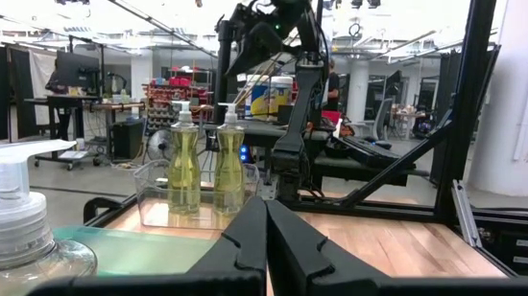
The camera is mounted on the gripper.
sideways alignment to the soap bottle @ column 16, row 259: Left by 10.3 centimetres.
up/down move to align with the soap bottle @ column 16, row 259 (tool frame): Down by 2.8 centimetres.
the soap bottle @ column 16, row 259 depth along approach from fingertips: 0.9 centimetres.
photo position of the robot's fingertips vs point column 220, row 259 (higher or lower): Higher.
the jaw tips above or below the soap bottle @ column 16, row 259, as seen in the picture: Above.
